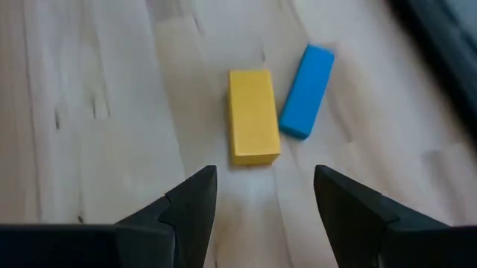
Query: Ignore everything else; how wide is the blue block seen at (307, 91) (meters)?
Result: 0.025 m, roughly.
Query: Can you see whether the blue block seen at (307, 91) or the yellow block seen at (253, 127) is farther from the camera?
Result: I think the blue block.
